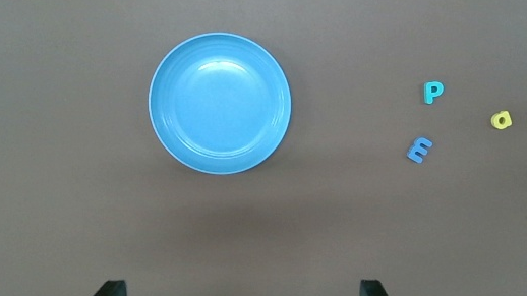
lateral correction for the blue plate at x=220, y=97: left
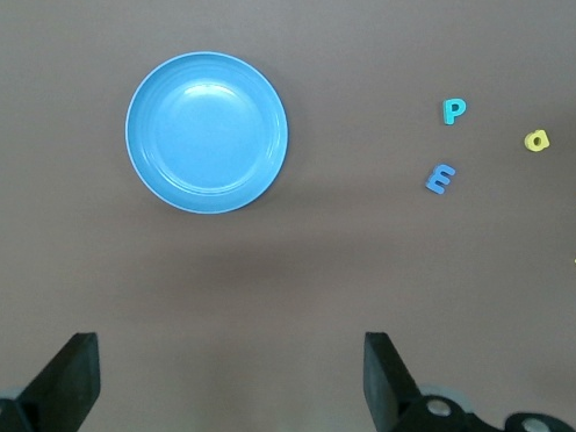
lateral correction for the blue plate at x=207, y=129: left
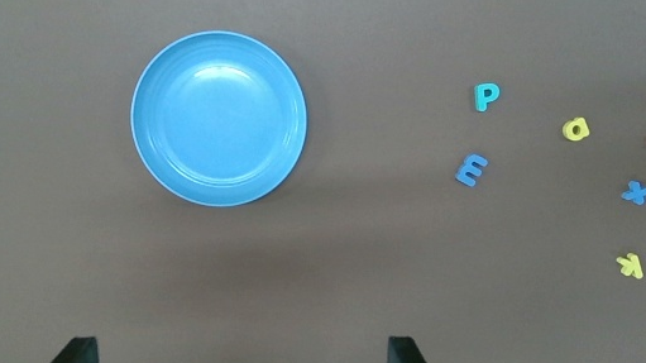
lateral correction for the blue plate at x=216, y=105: left
